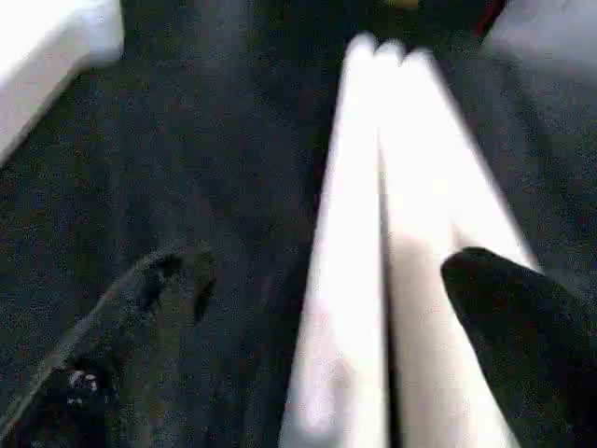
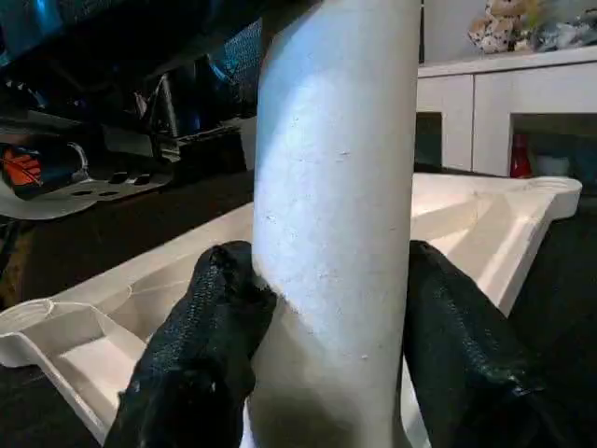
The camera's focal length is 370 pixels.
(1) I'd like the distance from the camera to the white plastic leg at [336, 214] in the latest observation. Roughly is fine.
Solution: 9 cm
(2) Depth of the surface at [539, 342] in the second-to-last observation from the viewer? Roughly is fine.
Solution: 7 cm
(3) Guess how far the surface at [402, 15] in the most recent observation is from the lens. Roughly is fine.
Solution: 9 cm
